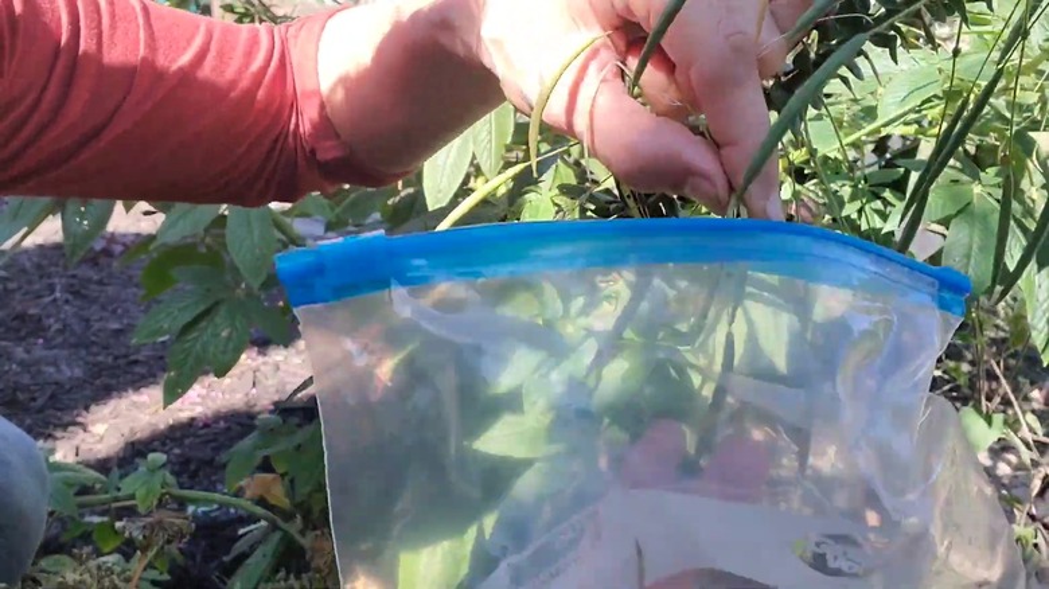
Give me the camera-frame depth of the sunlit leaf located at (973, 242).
34.4 inches

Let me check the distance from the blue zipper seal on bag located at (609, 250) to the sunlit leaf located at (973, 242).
14.4 inches

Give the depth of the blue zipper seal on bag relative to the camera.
22.3 inches

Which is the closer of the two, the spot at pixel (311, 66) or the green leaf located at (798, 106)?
The green leaf located at (798, 106)

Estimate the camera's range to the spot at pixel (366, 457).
23.1 inches

